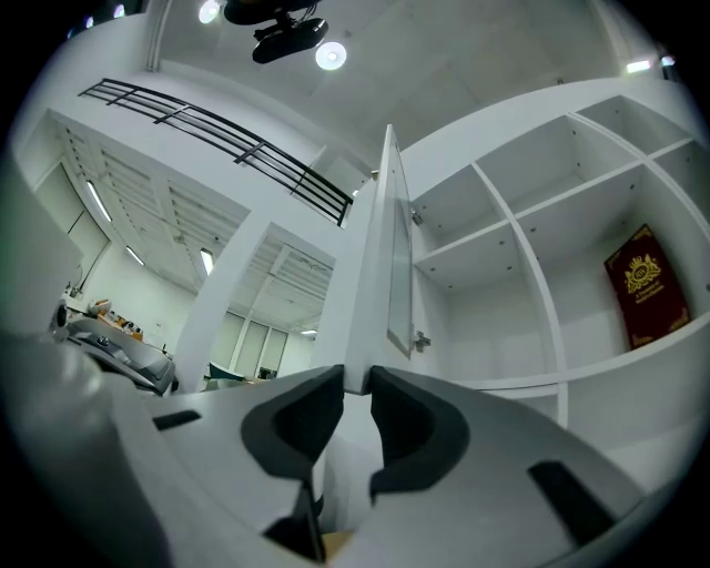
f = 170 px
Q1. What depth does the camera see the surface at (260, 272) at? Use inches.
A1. 105.0 inches.

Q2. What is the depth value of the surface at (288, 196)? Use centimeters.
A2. 164.4 centimeters.

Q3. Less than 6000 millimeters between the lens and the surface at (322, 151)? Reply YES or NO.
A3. YES.

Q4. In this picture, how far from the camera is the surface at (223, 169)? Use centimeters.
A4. 123.2 centimeters.

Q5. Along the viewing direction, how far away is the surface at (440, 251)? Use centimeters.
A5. 41.0 centimeters.

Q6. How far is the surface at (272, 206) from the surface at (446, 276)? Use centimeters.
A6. 169.0 centimeters.

